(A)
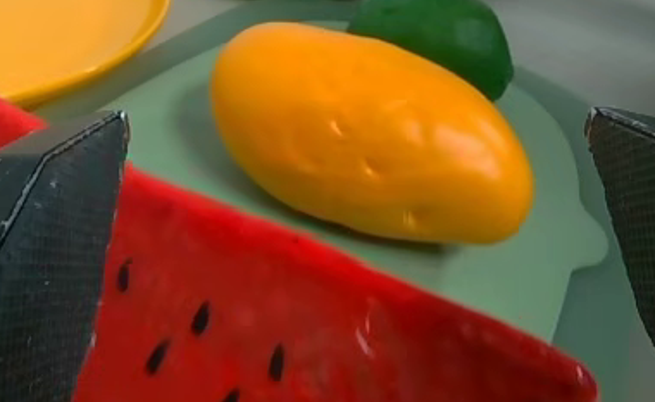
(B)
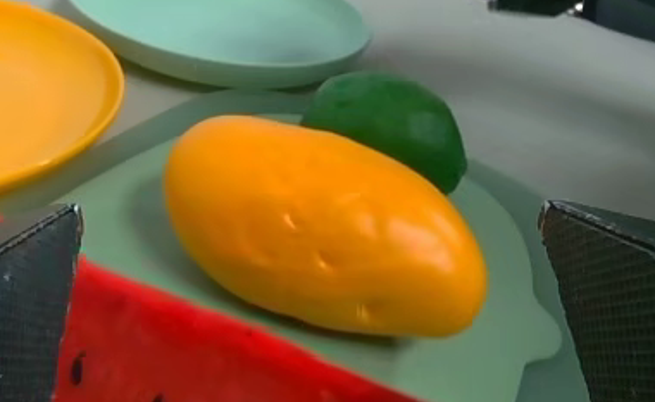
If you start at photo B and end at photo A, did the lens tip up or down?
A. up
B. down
B. down
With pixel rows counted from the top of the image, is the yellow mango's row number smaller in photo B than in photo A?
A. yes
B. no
B. no
